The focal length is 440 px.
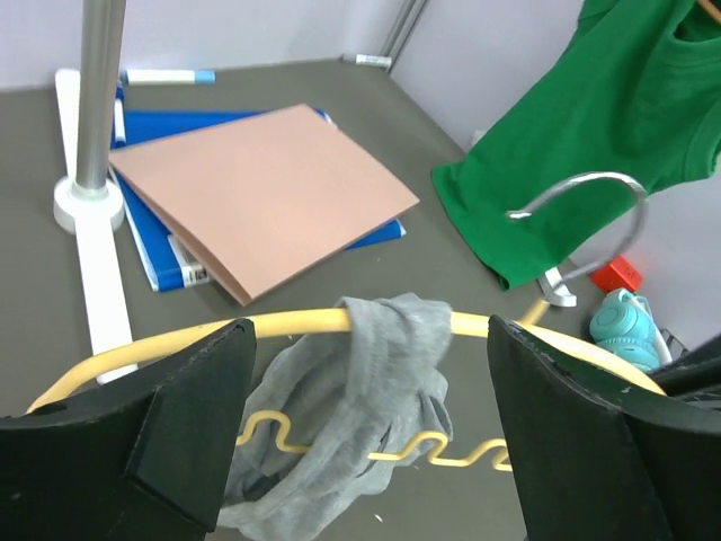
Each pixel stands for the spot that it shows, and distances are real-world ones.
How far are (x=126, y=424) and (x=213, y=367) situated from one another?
0.040 m

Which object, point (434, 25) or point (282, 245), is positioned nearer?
point (282, 245)

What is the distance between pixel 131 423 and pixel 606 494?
82mm

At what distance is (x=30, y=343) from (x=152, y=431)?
354 mm

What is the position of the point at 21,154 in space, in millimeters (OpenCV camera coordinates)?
(-346, -117, 437)

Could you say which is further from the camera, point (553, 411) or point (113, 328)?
point (113, 328)

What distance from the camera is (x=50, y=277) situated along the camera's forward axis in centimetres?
38.4

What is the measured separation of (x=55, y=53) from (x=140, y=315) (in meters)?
0.324

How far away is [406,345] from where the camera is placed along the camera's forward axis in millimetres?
179

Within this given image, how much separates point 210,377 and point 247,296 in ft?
1.007

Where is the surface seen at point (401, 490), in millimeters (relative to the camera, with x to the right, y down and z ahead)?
(33, 205, 409)

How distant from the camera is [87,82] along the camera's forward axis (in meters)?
0.318

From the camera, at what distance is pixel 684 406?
7.5cm

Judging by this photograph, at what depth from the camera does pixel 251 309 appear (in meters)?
0.451

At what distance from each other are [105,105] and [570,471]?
1.268ft

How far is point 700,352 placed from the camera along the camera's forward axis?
0.259 meters

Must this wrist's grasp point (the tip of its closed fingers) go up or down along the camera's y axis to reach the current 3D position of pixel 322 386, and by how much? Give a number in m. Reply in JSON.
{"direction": "down", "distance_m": 0.037}

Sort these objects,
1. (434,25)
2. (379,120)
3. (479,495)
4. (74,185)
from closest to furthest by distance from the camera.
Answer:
(74,185)
(479,495)
(379,120)
(434,25)

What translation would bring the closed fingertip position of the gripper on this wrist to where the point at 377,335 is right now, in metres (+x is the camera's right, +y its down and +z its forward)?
(0.004, 0.007, 0.029)

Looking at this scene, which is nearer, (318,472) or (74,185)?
(318,472)

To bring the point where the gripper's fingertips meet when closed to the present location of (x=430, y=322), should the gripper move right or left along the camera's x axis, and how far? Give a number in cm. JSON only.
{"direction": "right", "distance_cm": 2.6}

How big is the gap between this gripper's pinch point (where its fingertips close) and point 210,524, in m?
0.072

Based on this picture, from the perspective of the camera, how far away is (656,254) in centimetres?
72.0

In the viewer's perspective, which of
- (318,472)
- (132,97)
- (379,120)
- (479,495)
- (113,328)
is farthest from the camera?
(379,120)

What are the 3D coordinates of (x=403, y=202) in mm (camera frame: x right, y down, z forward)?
(51, -94, 600)

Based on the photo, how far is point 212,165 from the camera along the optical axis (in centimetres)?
50.7

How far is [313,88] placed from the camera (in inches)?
28.47
